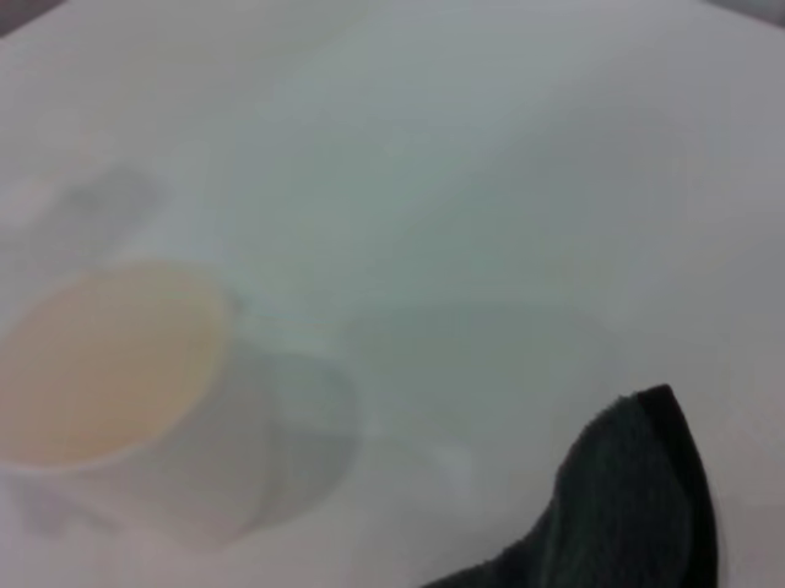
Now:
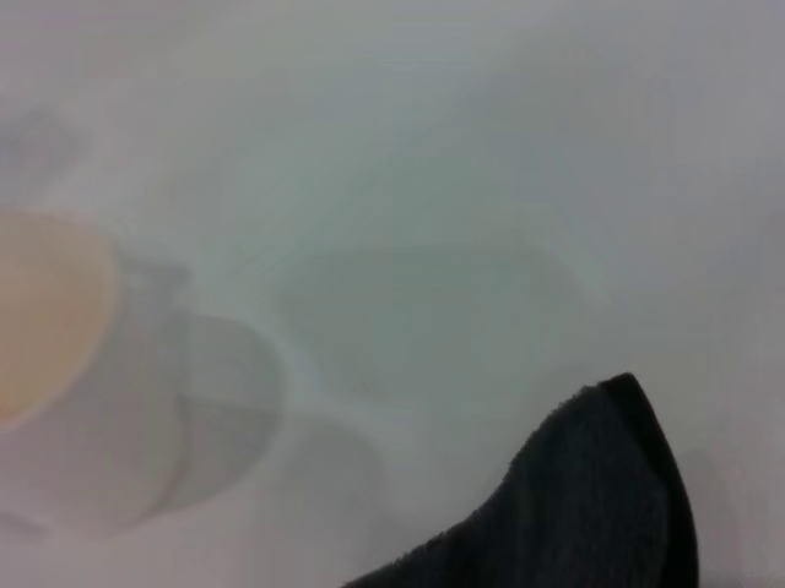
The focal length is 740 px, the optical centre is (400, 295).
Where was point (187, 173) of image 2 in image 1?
[263, 226]
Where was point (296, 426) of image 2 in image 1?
[370, 448]
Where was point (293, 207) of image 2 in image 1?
[359, 253]
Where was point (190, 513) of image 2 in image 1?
[280, 527]
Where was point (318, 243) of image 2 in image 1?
[383, 284]
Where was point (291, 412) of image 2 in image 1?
[365, 435]
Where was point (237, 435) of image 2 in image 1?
[318, 457]
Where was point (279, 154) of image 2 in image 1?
[344, 207]
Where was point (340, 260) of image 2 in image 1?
[403, 299]
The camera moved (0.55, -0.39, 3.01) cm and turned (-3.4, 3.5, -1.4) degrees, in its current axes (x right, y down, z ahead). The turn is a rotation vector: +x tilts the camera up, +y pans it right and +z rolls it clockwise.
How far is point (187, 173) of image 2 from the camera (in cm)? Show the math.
In image 1: (263, 226)
Lens distortion: small
Corrected for the turn = (263, 226) rotated by (3.4, -3.5, 1.4) degrees = (217, 176)
Parallax in x = 217 - 187 = 30 px
Pixels from centre = 217 - 400 = -183 px
Depth = (focal length · move right - pixels from centre · move ahead) / parallax = (740 · 0.55 - (-183) · 3.01) / 30 = (407 - (-550.83)) / 30 = 957.83 / 30 = 31.9 cm
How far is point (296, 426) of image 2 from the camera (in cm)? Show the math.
In image 1: (370, 448)
Lens distortion: small
Corrected for the turn = (370, 448) rotated by (3.4, -3.5, 1.4) degrees = (322, 402)
Parallax in x = 322 - 296 = 26 px
Pixels from centre = 322 - 400 = -78 px
Depth = (focal length · move right - pixels from centre · move ahead) / parallax = (740 · 0.55 - (-78) · 3.01) / 26 = (407 - (-234.78)) / 26 = 641.78 / 26 = 24.7 cm
